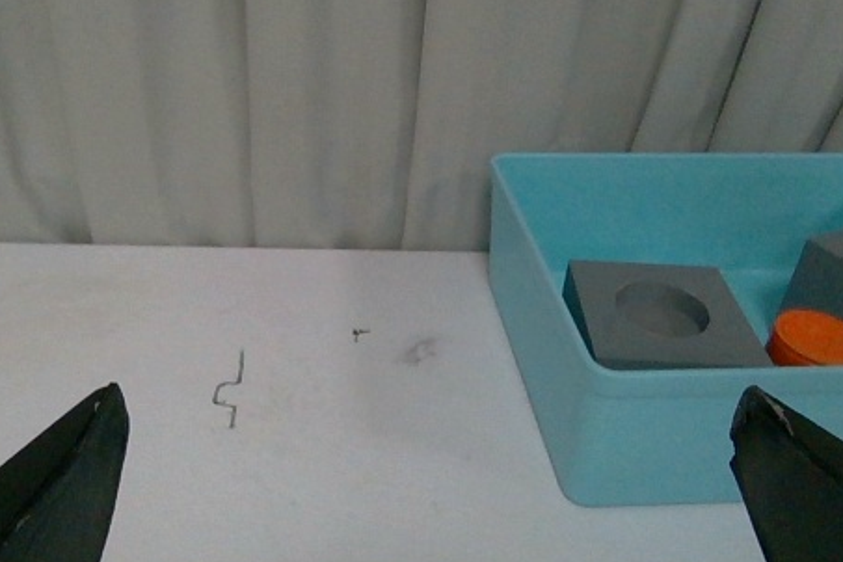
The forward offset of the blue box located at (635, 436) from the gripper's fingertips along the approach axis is 0.18 m.
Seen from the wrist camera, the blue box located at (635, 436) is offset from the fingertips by 0.13 m to the right.
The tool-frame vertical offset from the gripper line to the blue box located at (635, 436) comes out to 0.19 m down.
